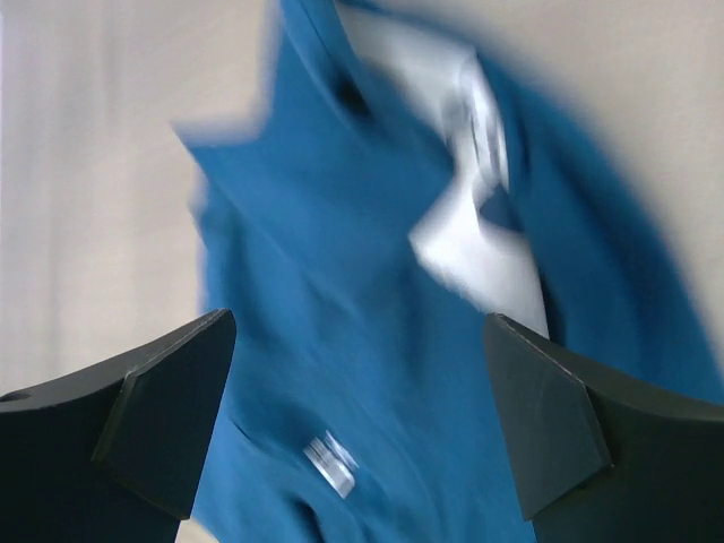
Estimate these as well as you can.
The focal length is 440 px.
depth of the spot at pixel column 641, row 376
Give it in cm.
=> 14.9 centimeters
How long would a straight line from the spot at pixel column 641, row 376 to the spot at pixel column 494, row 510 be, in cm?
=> 7.8 centimeters
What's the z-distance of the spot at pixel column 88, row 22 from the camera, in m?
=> 0.456 meters
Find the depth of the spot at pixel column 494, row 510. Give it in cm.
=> 17.6 centimeters
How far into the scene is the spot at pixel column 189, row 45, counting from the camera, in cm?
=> 33.8 centimeters
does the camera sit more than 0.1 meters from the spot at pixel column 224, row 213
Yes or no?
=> yes
